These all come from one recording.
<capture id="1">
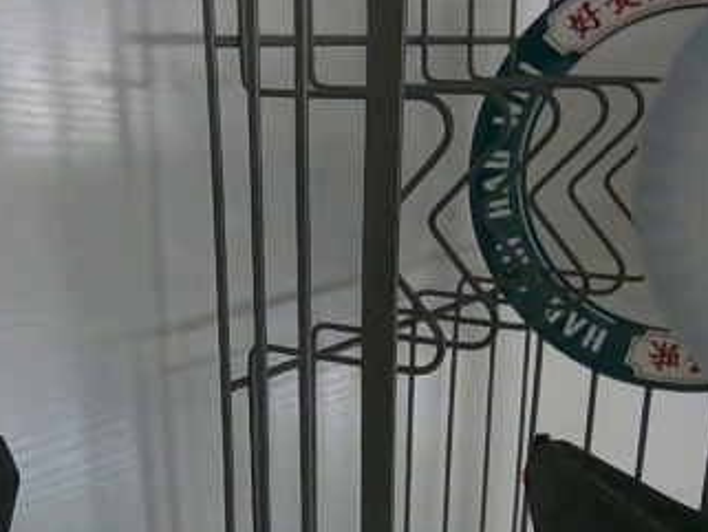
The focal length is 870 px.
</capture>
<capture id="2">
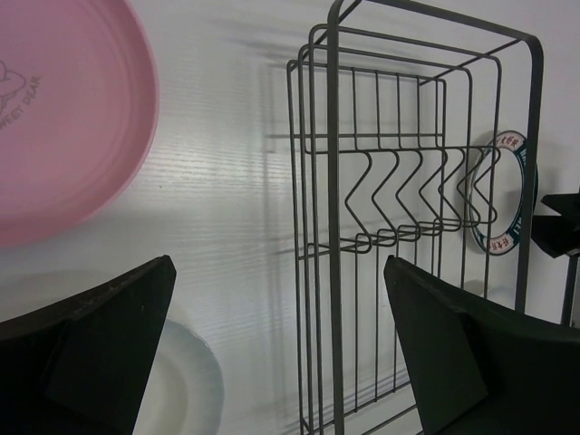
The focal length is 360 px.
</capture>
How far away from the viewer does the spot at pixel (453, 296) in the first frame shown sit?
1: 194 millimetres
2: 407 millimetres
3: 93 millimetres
2

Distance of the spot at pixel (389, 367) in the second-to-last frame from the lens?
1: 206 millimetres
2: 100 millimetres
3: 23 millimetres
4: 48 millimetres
1

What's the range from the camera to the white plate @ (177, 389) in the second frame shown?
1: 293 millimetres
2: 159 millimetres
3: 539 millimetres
1

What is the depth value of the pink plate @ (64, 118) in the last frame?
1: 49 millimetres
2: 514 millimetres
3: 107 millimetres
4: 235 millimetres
4

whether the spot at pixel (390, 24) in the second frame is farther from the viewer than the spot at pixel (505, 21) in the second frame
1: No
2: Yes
1

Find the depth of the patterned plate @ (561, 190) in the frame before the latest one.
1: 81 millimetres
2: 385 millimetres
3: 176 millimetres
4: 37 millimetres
2

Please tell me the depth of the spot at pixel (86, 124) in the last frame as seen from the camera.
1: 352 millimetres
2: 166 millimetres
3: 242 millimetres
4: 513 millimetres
3

